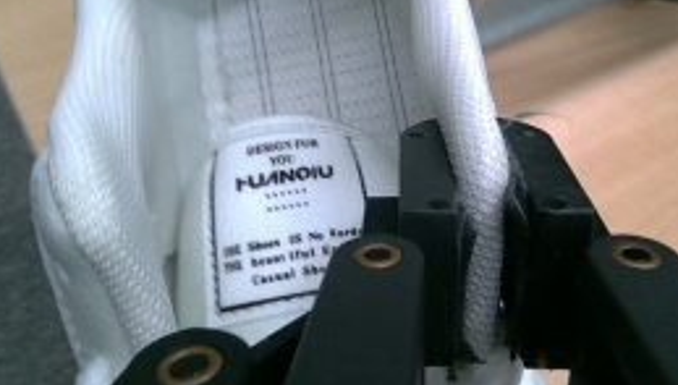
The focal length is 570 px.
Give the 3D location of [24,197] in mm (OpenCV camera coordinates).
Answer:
(-428, 5, 846)

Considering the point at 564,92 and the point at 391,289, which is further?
the point at 564,92

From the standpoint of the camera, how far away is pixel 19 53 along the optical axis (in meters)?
0.23

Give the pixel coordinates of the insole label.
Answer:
(286, 221)

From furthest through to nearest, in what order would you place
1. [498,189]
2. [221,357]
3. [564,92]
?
[564,92] > [498,189] > [221,357]

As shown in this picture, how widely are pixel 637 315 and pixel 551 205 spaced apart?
0.073 feet

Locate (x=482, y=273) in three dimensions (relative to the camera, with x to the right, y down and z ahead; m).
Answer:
(0.022, 0.013, 0.087)

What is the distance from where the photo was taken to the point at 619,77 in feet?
0.88

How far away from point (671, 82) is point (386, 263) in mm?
271

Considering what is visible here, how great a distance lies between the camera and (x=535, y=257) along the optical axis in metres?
0.08

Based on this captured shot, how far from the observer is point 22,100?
22.1 cm

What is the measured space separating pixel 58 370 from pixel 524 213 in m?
0.85

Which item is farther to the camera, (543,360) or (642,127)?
(642,127)

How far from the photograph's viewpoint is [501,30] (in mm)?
255

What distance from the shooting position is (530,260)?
78 millimetres

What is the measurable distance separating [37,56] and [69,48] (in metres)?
0.01

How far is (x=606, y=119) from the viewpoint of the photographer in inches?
10.30

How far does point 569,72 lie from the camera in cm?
26.5
